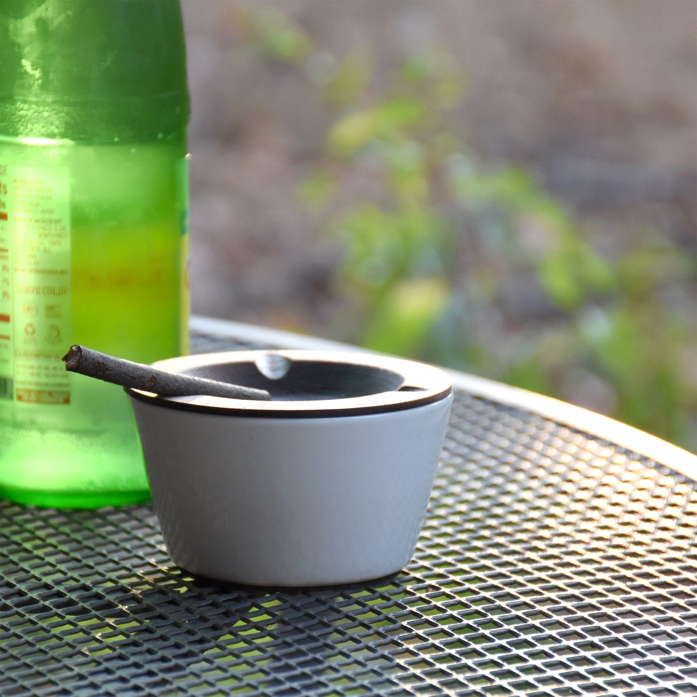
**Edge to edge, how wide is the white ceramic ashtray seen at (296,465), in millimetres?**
Approximately 90mm.

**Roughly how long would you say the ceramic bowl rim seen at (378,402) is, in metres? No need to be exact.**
Approximately 0.10m.

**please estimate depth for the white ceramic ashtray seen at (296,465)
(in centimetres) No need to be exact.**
Approximately 51cm.

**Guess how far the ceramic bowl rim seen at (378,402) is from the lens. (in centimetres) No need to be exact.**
Approximately 52cm.

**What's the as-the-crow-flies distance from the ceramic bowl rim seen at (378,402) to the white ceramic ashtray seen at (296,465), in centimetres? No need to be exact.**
Approximately 3cm.

